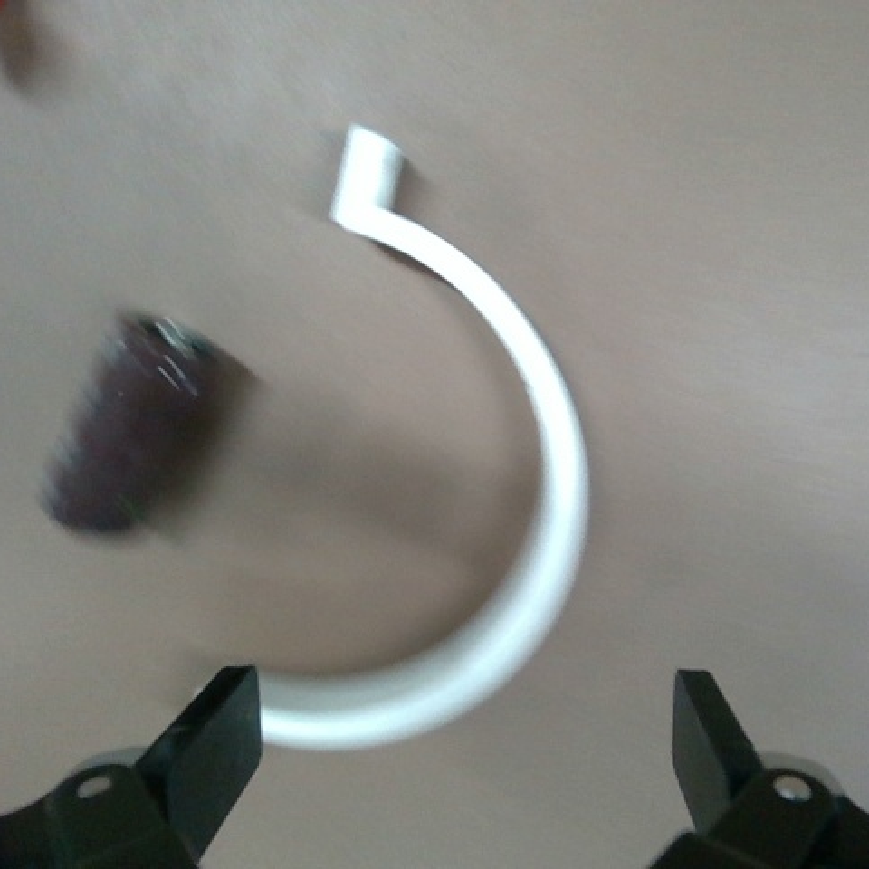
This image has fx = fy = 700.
[request] To reach the dark brown capacitor seen at column 149, row 397, how far do I go left or right, up or down, forward or back?
a) left: 8.7 cm, then up: 7.2 cm, then forward: 3.0 cm b) left: 8.7 cm, then down: 7.2 cm, then forward: 3.0 cm c) right: 8.7 cm, then up: 7.2 cm, then forward: 3.0 cm d) right: 8.7 cm, then down: 7.2 cm, then forward: 3.0 cm
[reply] a)
[request] How much further along its pointing direction must the tool tip go to reach the level of the white curved clip seen at column 399, row 701?
a) 5.7 cm b) 1.9 cm c) 3.3 cm d) 9.9 cm
[reply] a)
[request] Which side of the fingers is the white curved clip seen at column 399, row 701 on, and how far over?
a) left: 2.5 cm b) right: 2.5 cm
[reply] a)
